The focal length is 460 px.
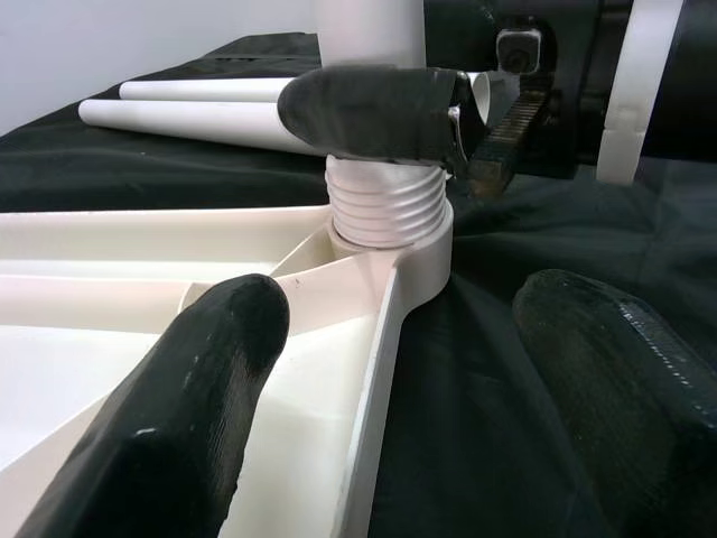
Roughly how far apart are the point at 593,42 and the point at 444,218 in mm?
95

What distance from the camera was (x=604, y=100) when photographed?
124 mm

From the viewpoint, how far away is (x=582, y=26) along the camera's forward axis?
119mm

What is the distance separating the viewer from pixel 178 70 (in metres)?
0.60

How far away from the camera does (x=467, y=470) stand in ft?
0.50

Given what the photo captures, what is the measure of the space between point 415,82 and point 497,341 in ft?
0.38

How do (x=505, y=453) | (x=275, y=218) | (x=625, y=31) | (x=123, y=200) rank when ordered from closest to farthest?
1. (x=625, y=31)
2. (x=505, y=453)
3. (x=275, y=218)
4. (x=123, y=200)

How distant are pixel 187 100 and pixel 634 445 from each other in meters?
0.47

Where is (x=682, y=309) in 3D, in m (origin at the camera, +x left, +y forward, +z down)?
(-0.135, 0.193, 0.019)

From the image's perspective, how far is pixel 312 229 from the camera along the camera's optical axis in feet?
0.73

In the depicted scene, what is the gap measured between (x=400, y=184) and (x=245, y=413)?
0.12 meters

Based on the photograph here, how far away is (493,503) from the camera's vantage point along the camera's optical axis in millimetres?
143

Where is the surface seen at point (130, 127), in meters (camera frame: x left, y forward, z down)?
(0.221, 0.425, -0.130)

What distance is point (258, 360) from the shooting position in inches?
3.20

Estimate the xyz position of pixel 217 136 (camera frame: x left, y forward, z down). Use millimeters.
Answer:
(120, 369, -105)

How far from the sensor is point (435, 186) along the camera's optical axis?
0.18 meters

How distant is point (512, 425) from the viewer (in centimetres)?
16.3

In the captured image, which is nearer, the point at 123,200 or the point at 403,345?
the point at 403,345

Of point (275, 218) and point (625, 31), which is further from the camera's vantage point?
point (275, 218)

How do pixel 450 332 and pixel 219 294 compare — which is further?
pixel 450 332

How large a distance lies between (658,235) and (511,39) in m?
0.16

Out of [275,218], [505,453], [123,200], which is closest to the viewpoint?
[505,453]

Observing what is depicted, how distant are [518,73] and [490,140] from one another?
0.02 meters
